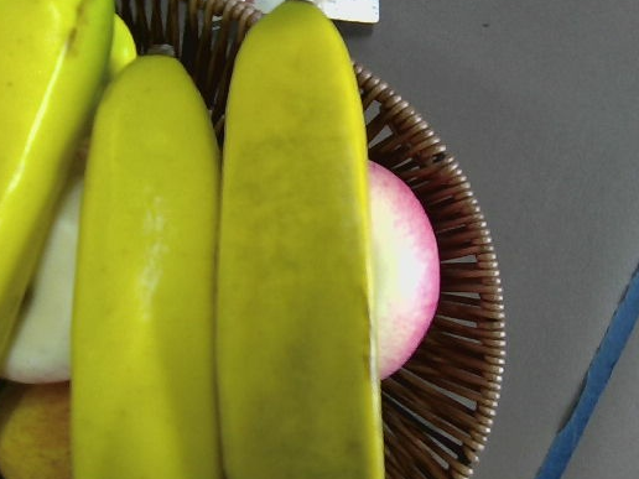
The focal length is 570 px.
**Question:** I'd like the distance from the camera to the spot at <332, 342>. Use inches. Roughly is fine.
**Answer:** 5 inches.

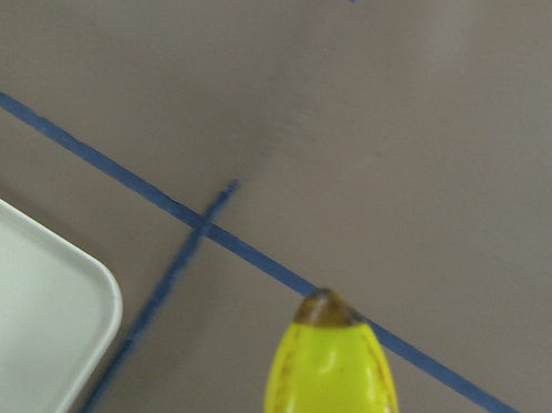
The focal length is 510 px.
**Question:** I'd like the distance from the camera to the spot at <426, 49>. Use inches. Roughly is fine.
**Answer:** 15 inches.

